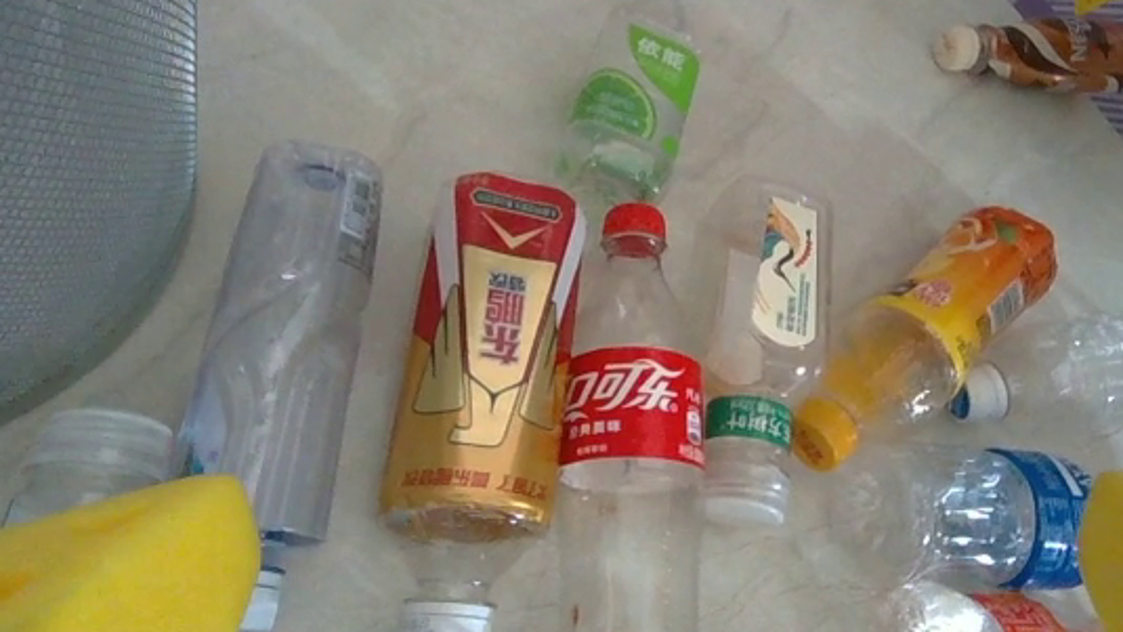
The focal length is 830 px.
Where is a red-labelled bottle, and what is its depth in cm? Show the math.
Pixel: (626, 404)
Opposite edges: (561, 455), (702, 455)
Span in pixels = 702 - 561 = 141 px
True span ~ 5.6 cm
Depth = focal length * true span / span in pixels = 830 * 5.6 / 141 = 33.0 cm
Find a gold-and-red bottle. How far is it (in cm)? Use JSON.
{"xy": [488, 351], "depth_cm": 30.8}
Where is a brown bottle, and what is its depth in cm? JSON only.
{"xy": [1029, 53], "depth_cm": 60.9}
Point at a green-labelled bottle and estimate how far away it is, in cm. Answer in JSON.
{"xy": [634, 99], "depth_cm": 40.9}
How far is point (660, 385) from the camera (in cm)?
33.1
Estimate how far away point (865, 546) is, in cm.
38.6
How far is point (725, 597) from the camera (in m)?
0.361
